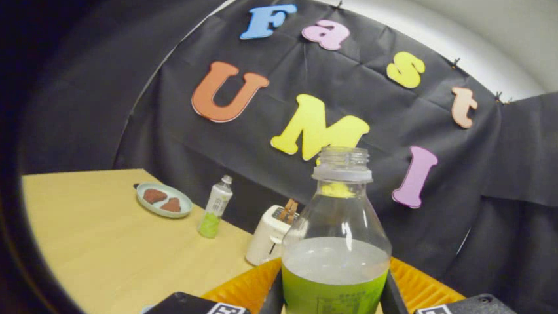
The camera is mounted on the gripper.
I need to know: is the spot at pixel (x=346, y=191) nearer the camera than the white toaster is? Return a boolean.
=> true
So how far away from us is the spot at pixel (x=310, y=288) in this picture? In cm, please.
=> 8.4
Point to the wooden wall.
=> wooden wall not visible
